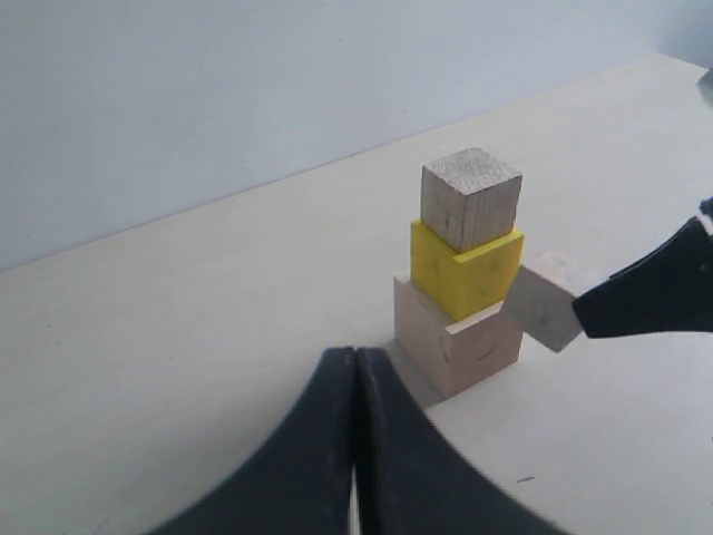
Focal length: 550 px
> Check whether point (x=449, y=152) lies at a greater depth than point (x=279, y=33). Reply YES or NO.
YES
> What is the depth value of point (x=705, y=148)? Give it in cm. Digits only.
69.5
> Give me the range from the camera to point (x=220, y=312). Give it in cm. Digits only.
50.4
